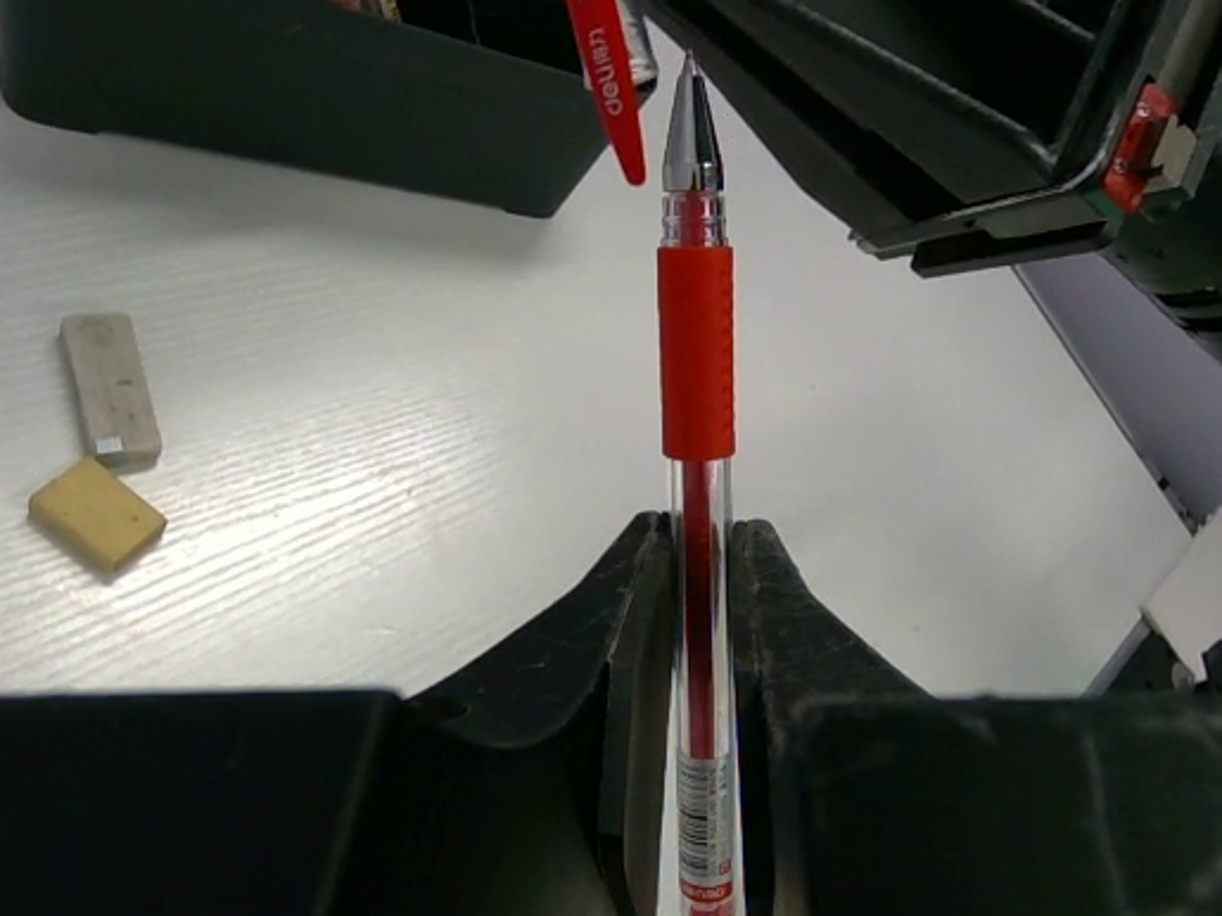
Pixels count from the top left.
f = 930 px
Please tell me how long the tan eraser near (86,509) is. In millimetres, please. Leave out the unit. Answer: 34
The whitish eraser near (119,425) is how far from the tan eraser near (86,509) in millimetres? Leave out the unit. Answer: 31
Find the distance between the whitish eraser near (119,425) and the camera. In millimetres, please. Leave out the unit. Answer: 305
